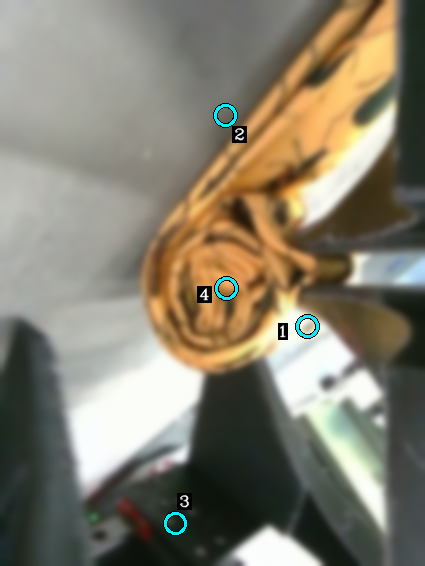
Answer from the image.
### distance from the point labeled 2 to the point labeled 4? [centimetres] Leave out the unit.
4.9

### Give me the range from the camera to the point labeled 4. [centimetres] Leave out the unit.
13.6

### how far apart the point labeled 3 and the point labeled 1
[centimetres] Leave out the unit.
10.7

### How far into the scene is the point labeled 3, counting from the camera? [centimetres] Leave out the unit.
19.3

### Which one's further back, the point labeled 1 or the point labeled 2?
point labeled 1

